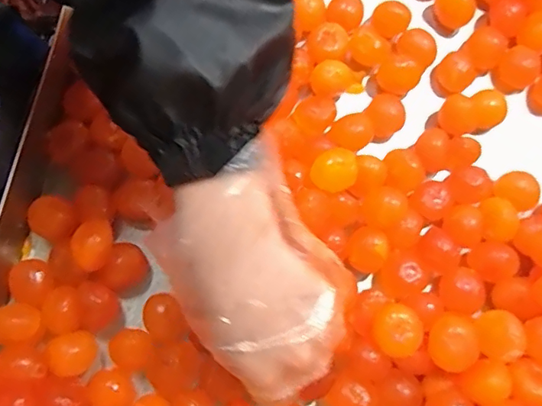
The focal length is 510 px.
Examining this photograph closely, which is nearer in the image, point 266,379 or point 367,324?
point 266,379

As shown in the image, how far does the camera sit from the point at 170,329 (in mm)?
334

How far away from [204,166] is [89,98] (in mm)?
162

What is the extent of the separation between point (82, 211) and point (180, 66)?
0.154 m

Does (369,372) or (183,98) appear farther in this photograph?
(369,372)

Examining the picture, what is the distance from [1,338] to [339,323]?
0.212 metres

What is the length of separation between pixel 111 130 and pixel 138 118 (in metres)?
0.125

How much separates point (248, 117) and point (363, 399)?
0.652 feet

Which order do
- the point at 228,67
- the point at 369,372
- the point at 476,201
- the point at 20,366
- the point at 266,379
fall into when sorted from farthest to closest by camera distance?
the point at 476,201 > the point at 369,372 > the point at 20,366 > the point at 266,379 > the point at 228,67

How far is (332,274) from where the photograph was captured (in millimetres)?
289

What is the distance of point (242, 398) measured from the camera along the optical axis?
0.335 m

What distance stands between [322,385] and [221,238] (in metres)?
0.151

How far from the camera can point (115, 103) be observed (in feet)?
0.818

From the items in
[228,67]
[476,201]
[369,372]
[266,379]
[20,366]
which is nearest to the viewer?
[228,67]

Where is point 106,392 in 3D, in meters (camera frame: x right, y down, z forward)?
(-0.103, 0.119, 0.317)

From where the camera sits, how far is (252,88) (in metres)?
0.240

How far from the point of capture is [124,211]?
35.1 centimetres

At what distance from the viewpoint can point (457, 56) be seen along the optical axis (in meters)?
0.403

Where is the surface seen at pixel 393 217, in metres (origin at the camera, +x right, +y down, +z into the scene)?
(0.084, 0.010, 0.361)

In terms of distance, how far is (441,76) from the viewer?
1.356 ft

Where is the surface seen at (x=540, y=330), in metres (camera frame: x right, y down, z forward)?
(0.170, 0.081, 0.338)

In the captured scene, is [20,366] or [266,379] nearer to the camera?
[266,379]

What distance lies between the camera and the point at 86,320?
0.333m
